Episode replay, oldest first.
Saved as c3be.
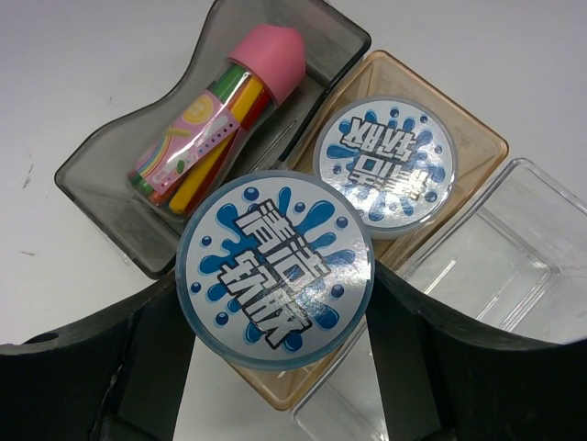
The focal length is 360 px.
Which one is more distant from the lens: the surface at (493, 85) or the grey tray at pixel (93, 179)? The surface at (493, 85).
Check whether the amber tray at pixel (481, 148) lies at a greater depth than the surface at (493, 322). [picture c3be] No.
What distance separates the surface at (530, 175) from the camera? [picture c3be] 163 millimeters.
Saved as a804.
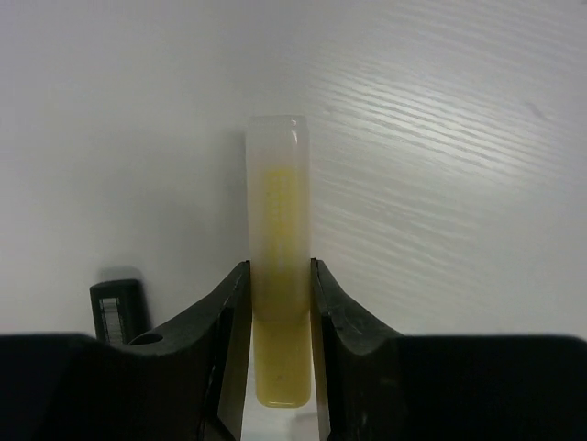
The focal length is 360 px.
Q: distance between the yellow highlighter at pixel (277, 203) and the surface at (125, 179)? 81 millimeters.
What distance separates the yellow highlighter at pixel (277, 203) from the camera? 139 millimeters.
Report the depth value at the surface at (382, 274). 176 millimeters.
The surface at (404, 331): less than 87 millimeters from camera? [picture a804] No.
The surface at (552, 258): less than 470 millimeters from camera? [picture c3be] Yes.
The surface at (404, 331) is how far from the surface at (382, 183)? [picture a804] 75 millimeters.
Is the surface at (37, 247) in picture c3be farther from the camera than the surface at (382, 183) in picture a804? Yes.
